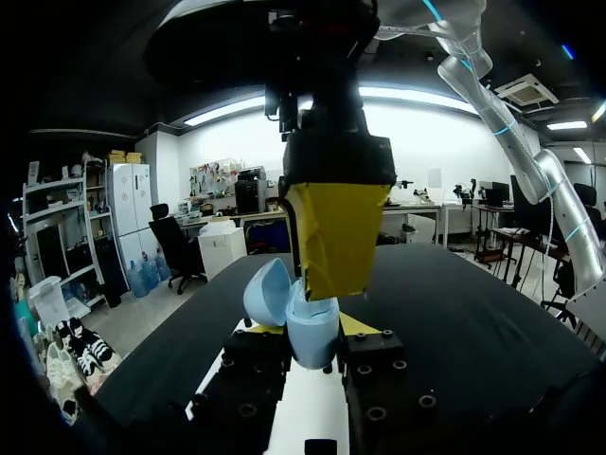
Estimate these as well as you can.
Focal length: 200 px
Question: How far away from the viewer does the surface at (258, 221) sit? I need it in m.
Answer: About 2.839 meters.

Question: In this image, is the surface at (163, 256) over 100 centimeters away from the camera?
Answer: Yes

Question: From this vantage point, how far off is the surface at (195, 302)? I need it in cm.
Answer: About 35.2 centimeters from the camera.

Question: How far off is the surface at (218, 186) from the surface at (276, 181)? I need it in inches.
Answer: They're about 41.9 inches apart.

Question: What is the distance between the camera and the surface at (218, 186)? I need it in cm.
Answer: It's 304.8 centimeters away.

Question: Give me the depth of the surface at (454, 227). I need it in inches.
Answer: It's about 119.0 inches away.

